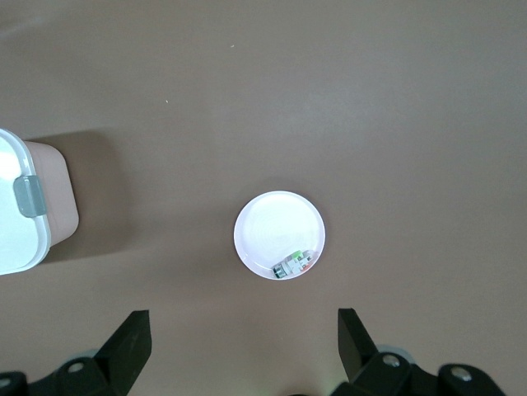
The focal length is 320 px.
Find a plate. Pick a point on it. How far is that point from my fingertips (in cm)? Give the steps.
Where the fingertips would meet: pixel (244, 315), depth ≈ 16.4 cm
Plate: pixel (278, 227), depth ≈ 65.5 cm
Forward = object depth − fingertip depth = 65.5 − 16.4 = 49.1 cm
Right of the fingertips ≈ 3.9 cm
Down from the fingertips ≈ -0.3 cm
Total distance = √(forward² + right² + down²) = √(49.1² + 3.9² + (-0.3)²) = 49.3 cm
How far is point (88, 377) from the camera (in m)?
0.10
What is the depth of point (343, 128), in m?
0.63
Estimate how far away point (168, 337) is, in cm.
69.8
